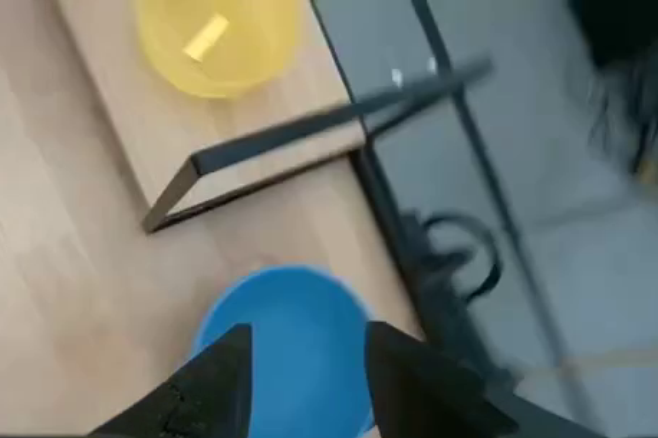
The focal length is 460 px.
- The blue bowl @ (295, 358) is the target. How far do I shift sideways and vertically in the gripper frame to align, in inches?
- Shift 0.6in to the right and 5.9in down.
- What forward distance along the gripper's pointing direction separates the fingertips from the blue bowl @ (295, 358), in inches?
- Close to 9.0in.
